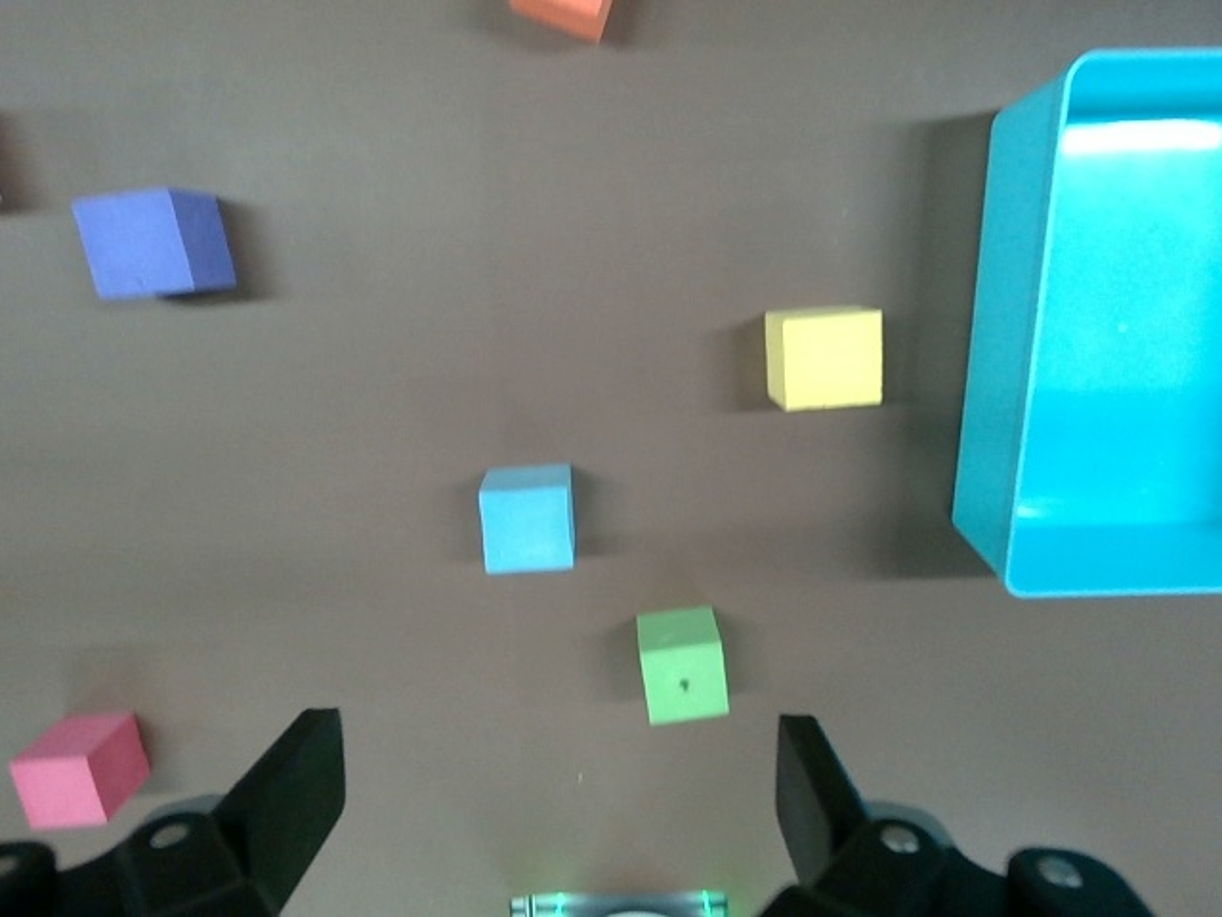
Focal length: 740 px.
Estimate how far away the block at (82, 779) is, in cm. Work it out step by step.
Physical span ≈ 9.2 cm
Endpoints: (65, 718), (95, 825)
Span in the image = √((95 − 65)² + (825 − 718)²) = 111 px
Depth = focal length × physical span ÷ span in the image = 740 × 9.2 ÷ 111 = 61.3 cm
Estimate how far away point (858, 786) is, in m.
0.639
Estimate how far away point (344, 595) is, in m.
0.588
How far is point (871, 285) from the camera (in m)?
0.528
